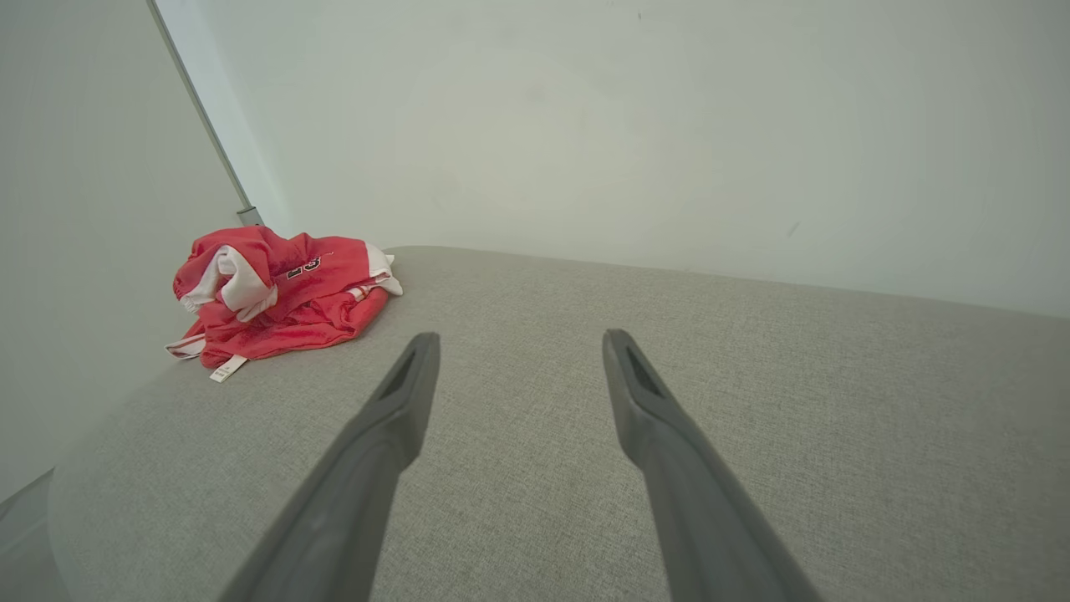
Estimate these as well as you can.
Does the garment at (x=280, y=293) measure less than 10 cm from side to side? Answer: No
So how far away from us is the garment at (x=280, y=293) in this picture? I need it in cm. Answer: 43.3 cm or so.
